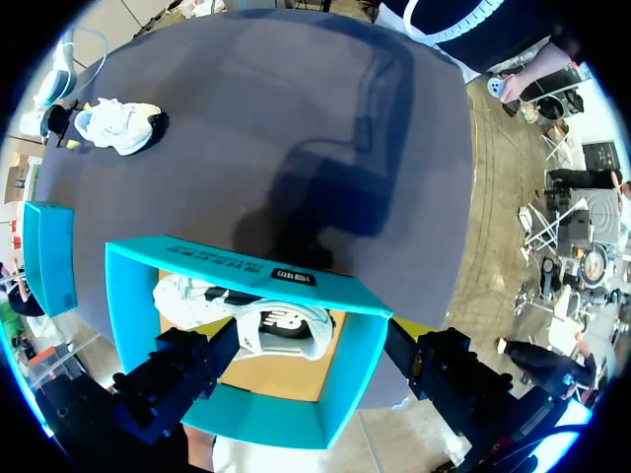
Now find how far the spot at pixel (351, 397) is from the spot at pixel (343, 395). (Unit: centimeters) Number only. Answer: 3.3
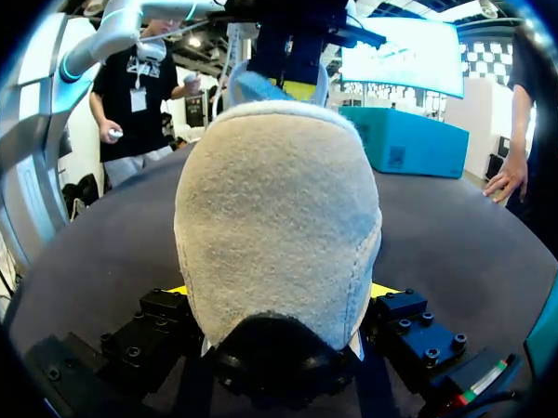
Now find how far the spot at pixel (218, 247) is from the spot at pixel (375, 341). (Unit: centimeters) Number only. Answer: 7.7
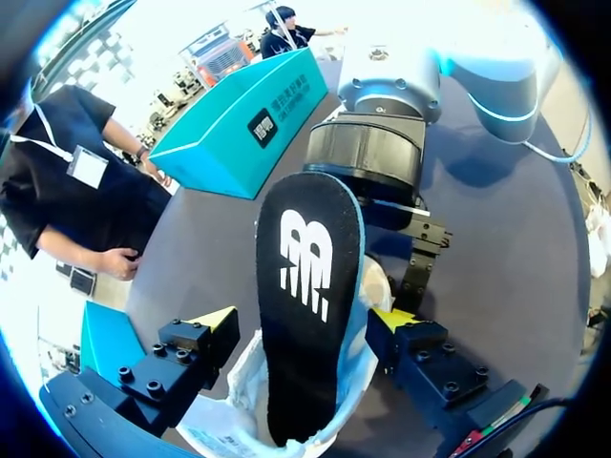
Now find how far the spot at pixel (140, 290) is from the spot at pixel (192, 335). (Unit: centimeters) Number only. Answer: 49.6
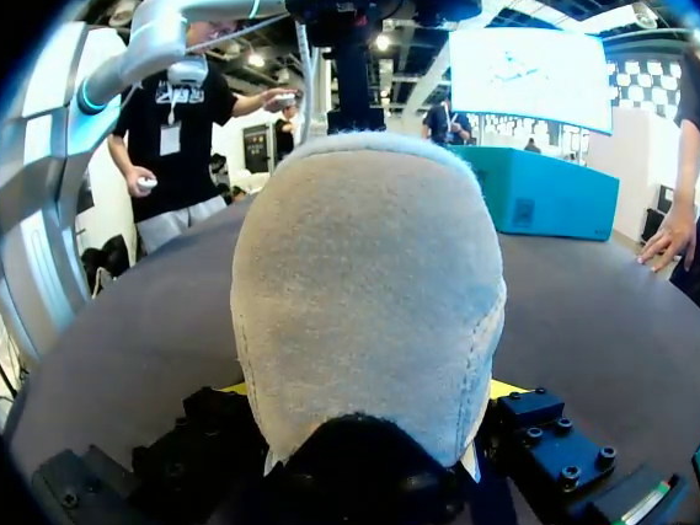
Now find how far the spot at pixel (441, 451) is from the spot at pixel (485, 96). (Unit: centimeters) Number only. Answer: 176.2
